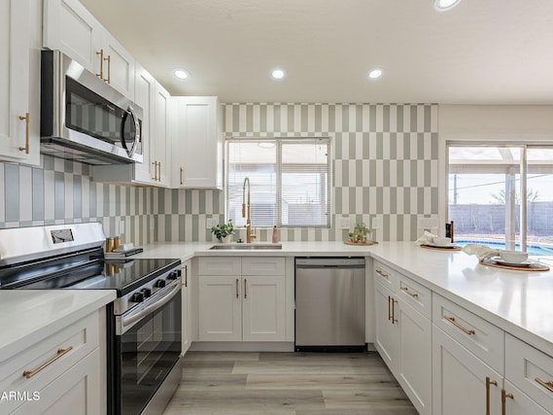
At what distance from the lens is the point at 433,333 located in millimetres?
1518

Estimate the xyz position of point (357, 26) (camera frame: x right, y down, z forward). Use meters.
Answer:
(0.60, -1.34, 2.28)

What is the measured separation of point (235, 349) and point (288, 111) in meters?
2.41

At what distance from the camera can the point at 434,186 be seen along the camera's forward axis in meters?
3.33

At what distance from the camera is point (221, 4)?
2096mm

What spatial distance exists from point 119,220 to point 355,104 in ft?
8.45

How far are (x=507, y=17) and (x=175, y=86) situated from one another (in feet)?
9.13

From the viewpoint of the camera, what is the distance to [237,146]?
339 cm

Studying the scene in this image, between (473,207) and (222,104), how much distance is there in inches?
118

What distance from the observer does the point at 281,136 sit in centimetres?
332

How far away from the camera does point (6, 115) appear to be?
3.77 feet

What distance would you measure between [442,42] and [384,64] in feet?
1.51

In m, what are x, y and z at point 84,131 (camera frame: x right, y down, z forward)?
(-0.93, -0.36, 1.50)

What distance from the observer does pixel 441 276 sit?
160 cm

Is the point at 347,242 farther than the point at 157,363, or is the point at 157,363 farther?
the point at 347,242

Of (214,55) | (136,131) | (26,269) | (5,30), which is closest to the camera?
(5,30)

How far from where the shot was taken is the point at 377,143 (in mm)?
3326

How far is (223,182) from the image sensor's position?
3.28 m

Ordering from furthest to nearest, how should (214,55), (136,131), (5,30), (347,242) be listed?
(347,242) → (214,55) → (136,131) → (5,30)

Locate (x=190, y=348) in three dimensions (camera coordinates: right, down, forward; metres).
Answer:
(-0.77, 1.26, 2.77)

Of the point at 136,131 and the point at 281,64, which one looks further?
the point at 281,64

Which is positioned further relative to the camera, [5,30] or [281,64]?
[281,64]

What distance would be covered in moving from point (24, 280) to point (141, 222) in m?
1.50
